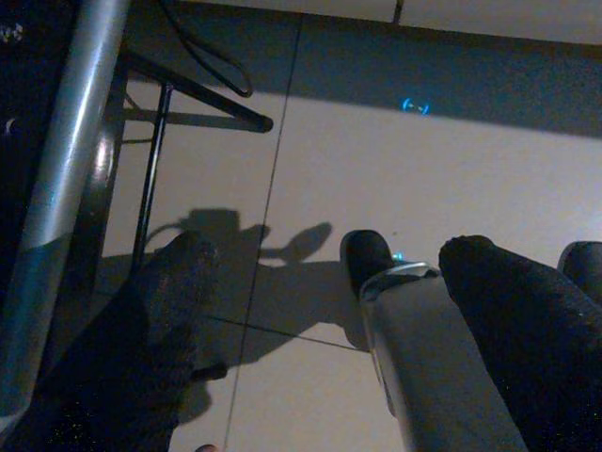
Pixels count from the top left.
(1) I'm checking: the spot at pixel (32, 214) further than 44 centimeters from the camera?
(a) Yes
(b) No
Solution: (b)
